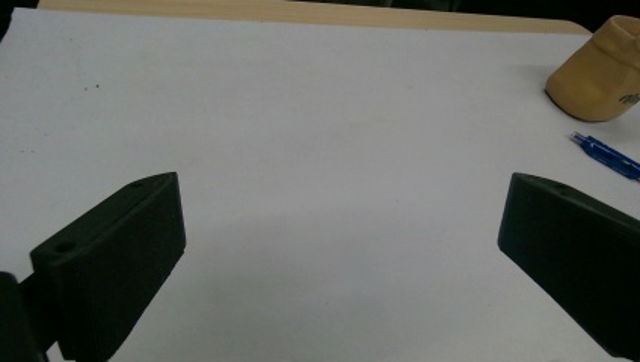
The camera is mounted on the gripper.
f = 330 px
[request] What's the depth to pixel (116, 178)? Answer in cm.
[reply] Approximately 18.7 centimeters
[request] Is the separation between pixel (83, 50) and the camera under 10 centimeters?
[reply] No
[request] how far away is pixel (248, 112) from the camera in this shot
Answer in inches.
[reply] Approximately 9.6 inches
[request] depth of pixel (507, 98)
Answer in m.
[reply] Approximately 0.329 meters
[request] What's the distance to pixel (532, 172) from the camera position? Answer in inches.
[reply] Approximately 10.4 inches
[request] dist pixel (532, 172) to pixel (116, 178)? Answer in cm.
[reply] Approximately 29.9 centimeters
